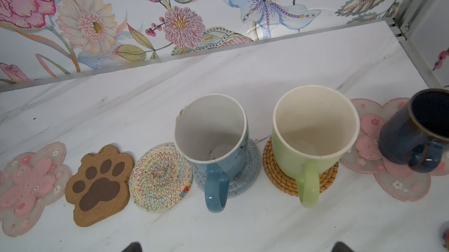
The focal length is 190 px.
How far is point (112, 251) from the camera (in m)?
0.273
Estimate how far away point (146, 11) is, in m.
0.388
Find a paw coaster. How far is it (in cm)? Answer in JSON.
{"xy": [97, 188], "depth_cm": 31.1}
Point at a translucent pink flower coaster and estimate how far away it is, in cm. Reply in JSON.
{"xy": [407, 185], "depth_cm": 25.1}
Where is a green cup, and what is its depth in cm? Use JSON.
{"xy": [314, 116], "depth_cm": 23.7}
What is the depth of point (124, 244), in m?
0.275
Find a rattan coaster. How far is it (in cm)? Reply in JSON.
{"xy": [282, 181], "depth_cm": 27.5}
